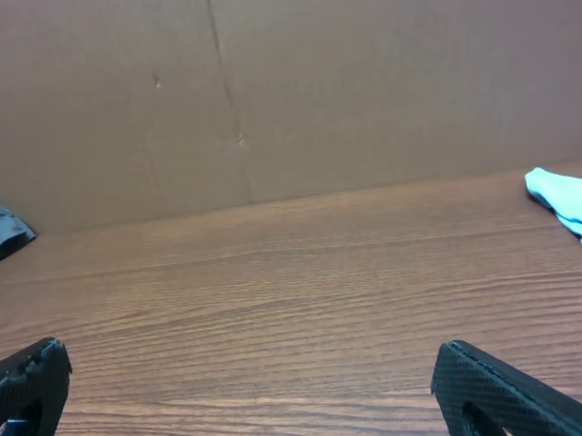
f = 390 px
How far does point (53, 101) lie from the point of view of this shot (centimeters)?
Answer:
About 56.5cm.
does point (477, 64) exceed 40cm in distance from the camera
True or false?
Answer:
True
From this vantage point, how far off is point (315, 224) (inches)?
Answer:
The depth is 21.8in.
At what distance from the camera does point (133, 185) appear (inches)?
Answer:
It's about 24.9in away.
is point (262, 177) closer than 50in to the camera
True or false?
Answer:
True
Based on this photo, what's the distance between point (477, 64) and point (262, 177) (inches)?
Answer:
~13.2in
